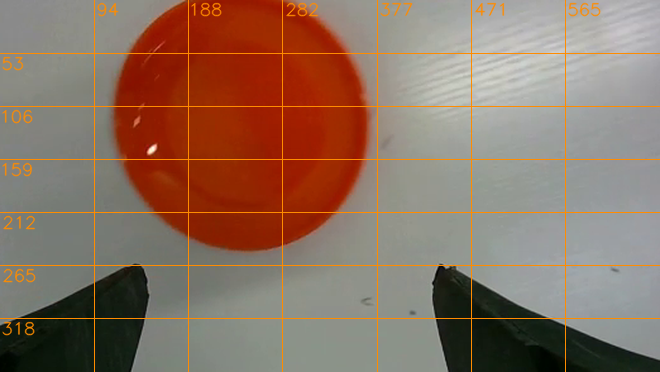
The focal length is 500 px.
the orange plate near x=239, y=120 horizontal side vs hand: left
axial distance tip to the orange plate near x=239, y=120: 155 mm
